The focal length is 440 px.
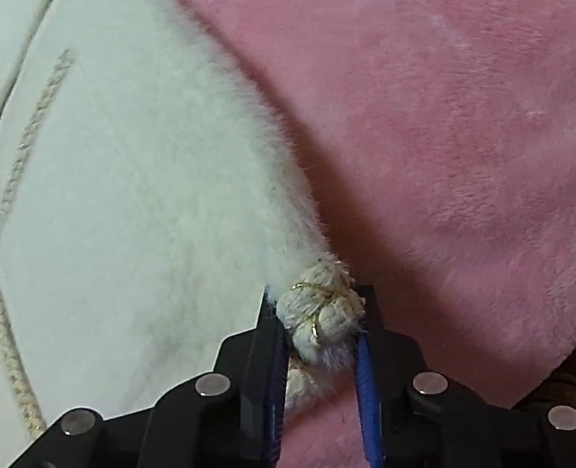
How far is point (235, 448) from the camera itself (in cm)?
7.1

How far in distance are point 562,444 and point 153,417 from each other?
73 mm

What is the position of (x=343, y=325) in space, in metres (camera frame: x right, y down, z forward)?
(0.013, 0.022, 0.104)

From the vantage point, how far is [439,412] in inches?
2.83

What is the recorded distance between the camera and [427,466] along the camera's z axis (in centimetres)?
6.7

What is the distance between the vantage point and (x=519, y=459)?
6.4 centimetres

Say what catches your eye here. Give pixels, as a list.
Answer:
- folded lapel [10,72]

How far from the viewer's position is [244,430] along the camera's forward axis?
76 millimetres

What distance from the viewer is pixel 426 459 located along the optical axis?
2.67 inches

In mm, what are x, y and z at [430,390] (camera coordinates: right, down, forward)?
(27, 30, 77)

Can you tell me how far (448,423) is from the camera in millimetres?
69

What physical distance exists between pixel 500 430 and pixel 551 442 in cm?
1.1

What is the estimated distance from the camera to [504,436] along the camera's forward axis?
0.221ft
